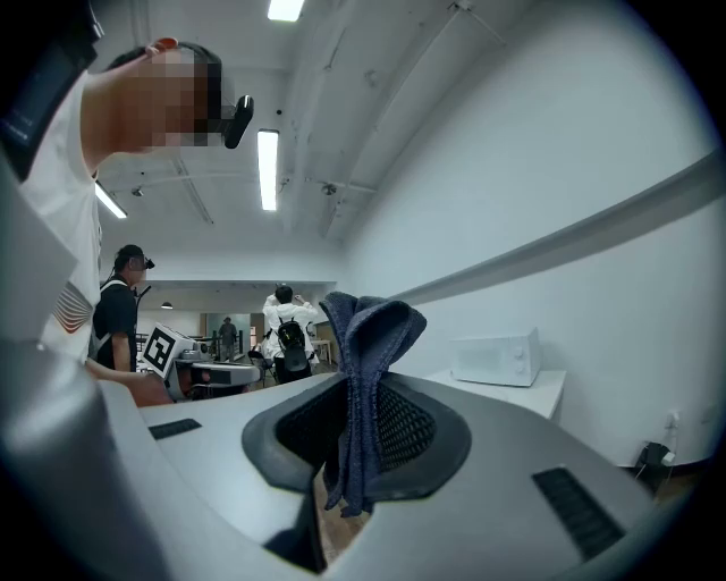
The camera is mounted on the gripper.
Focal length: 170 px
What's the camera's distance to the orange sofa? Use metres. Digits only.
not visible
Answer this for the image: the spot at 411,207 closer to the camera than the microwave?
no
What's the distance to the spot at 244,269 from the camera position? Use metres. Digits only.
2.89
